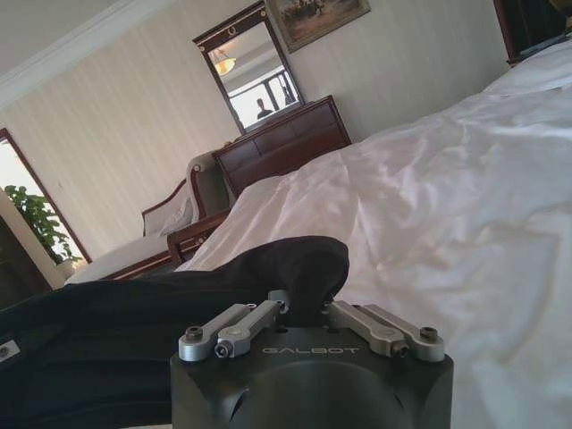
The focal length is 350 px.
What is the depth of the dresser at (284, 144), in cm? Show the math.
Real span ~ 113.3 cm
Endpoints: (223, 173), (340, 118)
Span in pixels = sqrt((340 - 223)**2 + (173 - 118)**2) = 129 px
Depth = focal length * real span / span in pixels = 350 * 113.3 / 129 = 307.4 cm
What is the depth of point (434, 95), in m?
3.239
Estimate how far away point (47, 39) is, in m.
3.264
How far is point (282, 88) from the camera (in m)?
3.333
